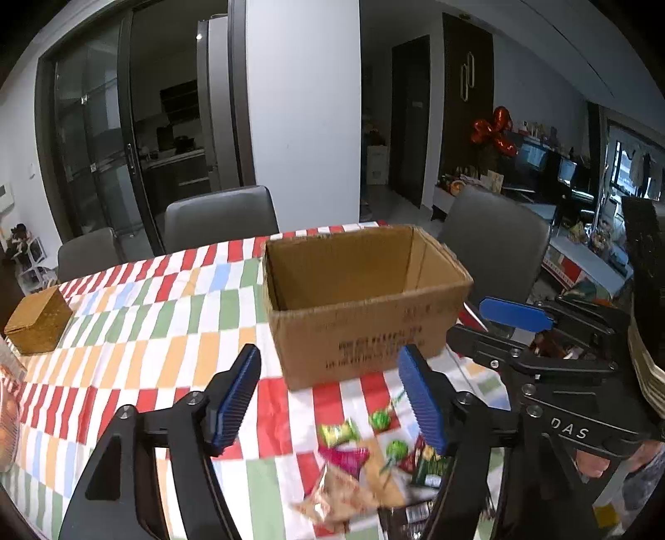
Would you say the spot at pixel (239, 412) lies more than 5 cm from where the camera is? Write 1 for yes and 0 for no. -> 1
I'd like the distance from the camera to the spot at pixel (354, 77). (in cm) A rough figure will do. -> Its depth is about 104 cm.
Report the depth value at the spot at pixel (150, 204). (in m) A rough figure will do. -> Close to 1.31 m.
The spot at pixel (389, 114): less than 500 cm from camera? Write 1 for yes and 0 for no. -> 1
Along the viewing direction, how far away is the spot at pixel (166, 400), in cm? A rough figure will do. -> The depth is 29 cm.
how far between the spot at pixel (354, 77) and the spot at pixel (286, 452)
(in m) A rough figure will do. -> About 1.52 m apart.
